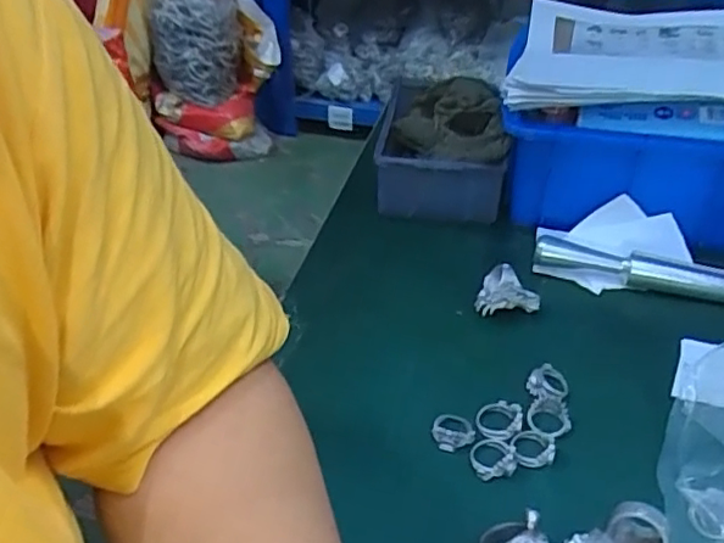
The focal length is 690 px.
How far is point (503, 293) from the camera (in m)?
0.422
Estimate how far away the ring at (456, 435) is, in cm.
36.1
